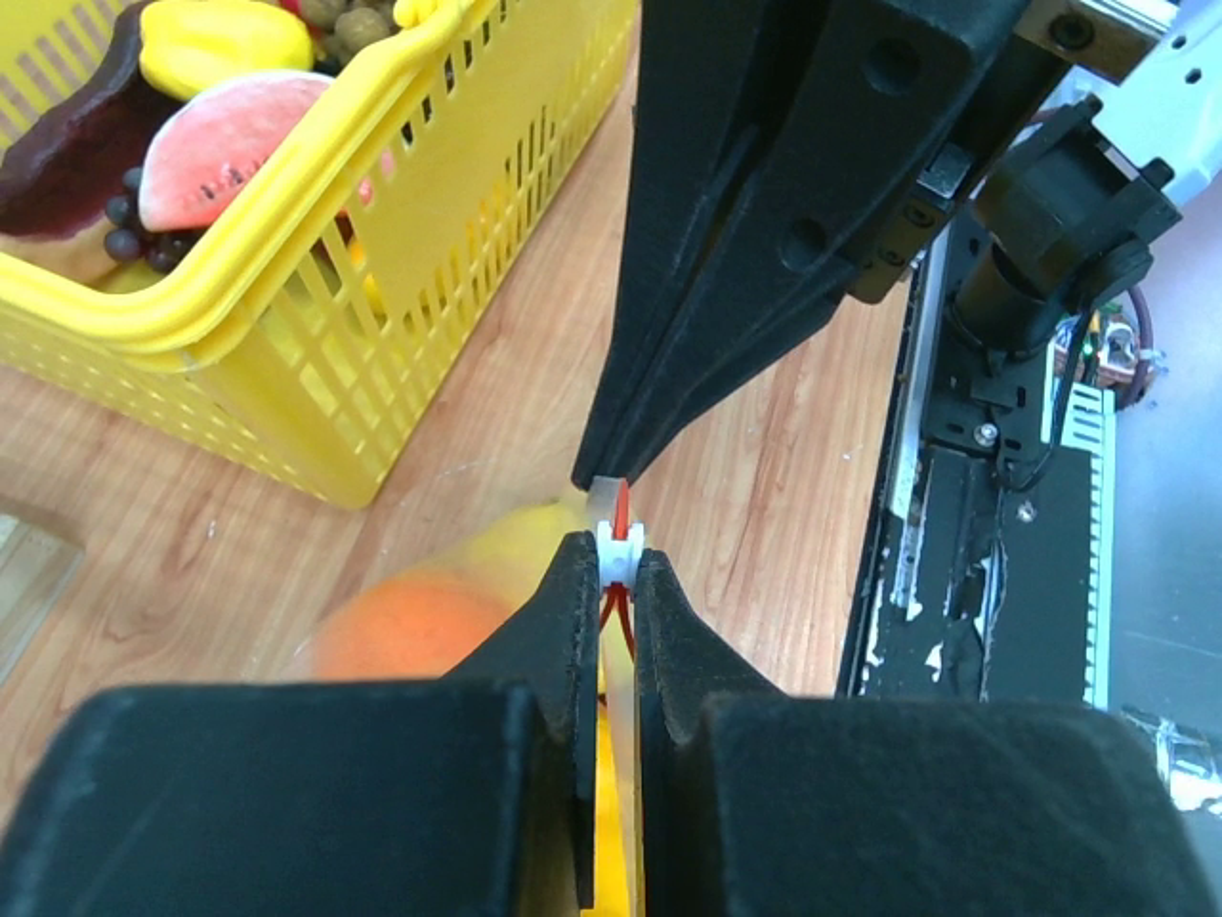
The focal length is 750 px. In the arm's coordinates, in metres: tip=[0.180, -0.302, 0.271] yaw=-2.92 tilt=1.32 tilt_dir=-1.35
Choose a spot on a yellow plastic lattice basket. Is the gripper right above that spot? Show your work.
Yellow plastic lattice basket: at (260, 354)
Where the gripper would land: (614, 720)
Offset right in the picture ≈ -0.119 m
Offset up in the picture ≈ 0.086 m
Picture right, in the arm's axes = (cos(yaw), sin(yaw)) = (cos(-2.92), sin(-2.92)) = (-0.976, -0.220)
Picture up, in the arm's axes = (-sin(yaw), cos(yaw)) = (0.220, -0.976)
Move = offset right × picture right + offset up × picture up = -0.119 × (-0.976, -0.220) + 0.086 × (0.220, -0.976) = (0.135, -0.058) m
New position = tip + move = (0.180, -0.302) + (0.135, -0.058) = (0.315, -0.360) m
Distance to move = √(0.135² + (-0.058)²) = 0.147 m
Lined up (within 0.02 m)? 0.147 ≥ 0.02, so no
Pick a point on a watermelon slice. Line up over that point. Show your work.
Watermelon slice: at (218, 142)
Where the gripper would land: (614, 720)
Offset right in the picture ≈ -0.223 m
Offset up in the picture ≈ 0.276 m
Picture right, in the arm's axes = (cos(yaw), sin(yaw)) = (cos(-2.92), sin(-2.92)) = (-0.976, -0.220)
Picture up, in the arm's axes = (-sin(yaw), cos(yaw)) = (0.220, -0.976)
Move = offset right × picture right + offset up × picture up = -0.223 × (-0.976, -0.220) + 0.276 × (0.220, -0.976) = (0.278, -0.220) m
New position = tip + move = (0.180, -0.302) + (0.278, -0.220) = (0.458, -0.522) m
Distance to move = √(0.278² + (-0.220)²) = 0.355 m
Lined up before the move (within 0.02 m)? 0.355 ≥ 0.02, so no
